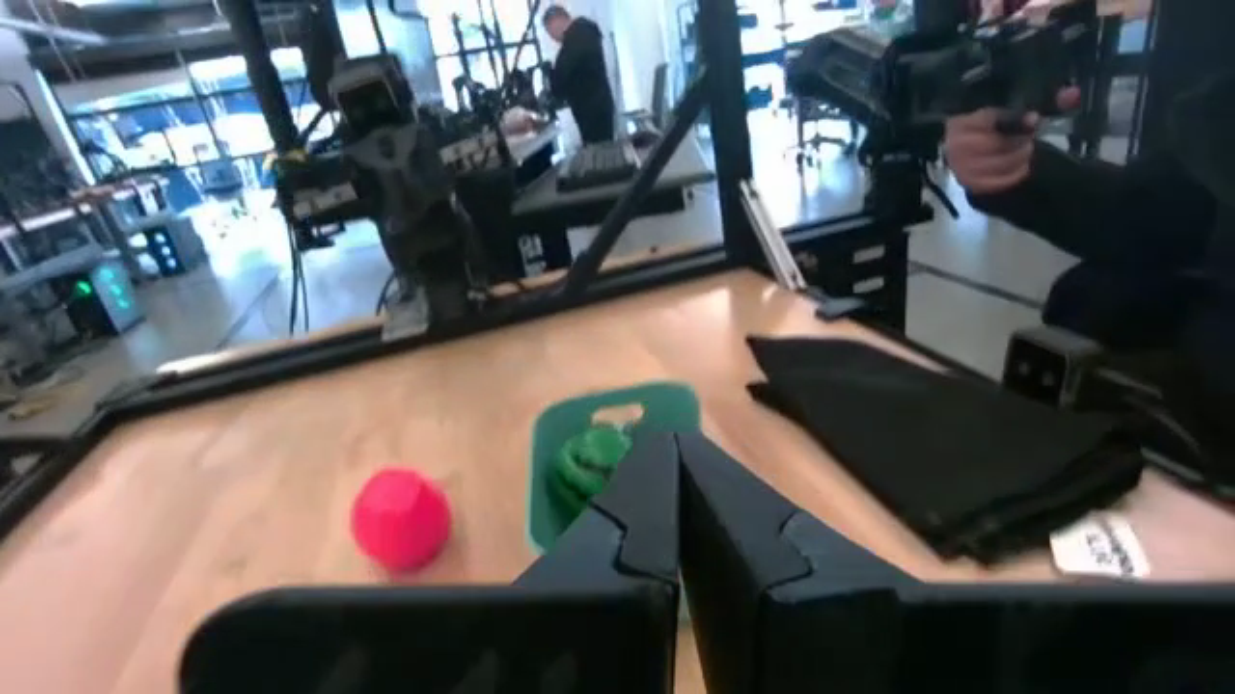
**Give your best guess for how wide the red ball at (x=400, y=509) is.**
5.7 cm.

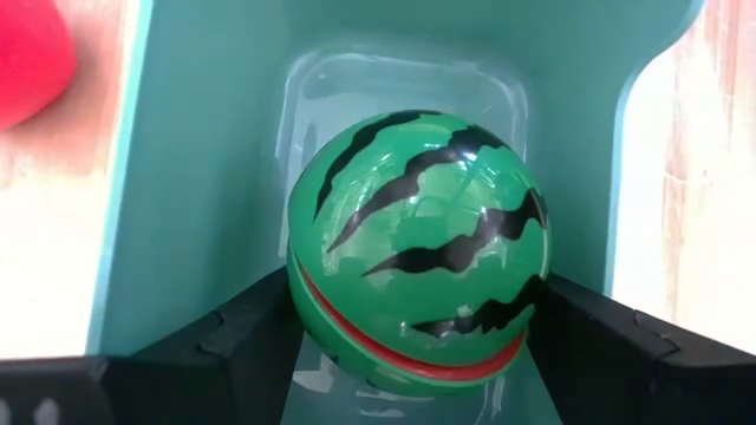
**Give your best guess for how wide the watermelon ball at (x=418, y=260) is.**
5.4 cm.

